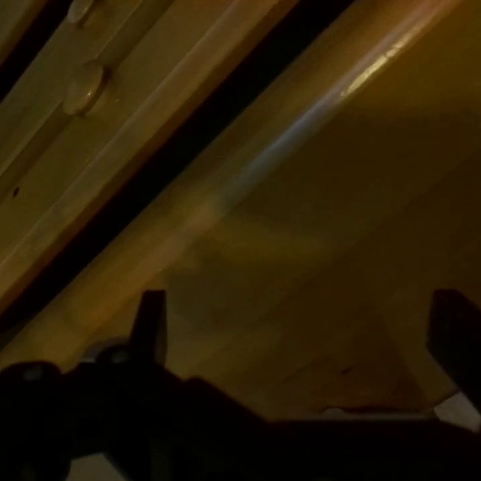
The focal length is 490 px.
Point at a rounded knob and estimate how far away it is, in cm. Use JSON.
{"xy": [89, 74], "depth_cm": 35.7}
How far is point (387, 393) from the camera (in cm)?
41.8
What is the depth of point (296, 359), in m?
0.336
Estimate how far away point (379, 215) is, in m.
0.249
